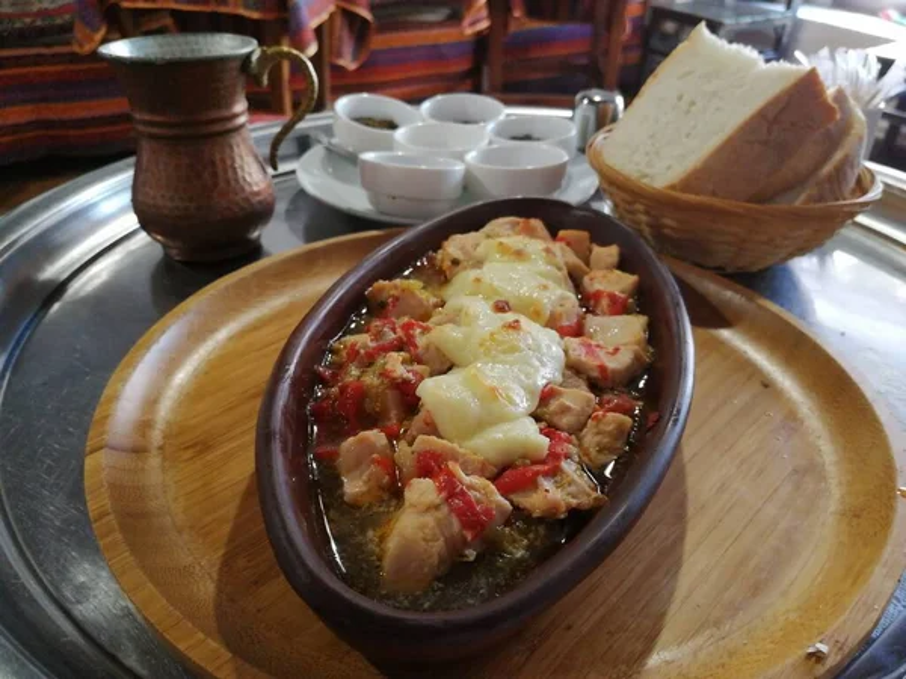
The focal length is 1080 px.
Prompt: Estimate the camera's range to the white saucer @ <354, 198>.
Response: 72.2 cm

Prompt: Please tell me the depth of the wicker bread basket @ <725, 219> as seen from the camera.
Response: 59.4 cm

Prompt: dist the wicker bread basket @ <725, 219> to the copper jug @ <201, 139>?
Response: 29.7 cm

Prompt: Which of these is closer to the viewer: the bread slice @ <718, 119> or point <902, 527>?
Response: point <902, 527>

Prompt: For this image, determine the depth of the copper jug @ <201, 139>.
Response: 60.8 cm

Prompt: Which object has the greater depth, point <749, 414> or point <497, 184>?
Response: point <497, 184>

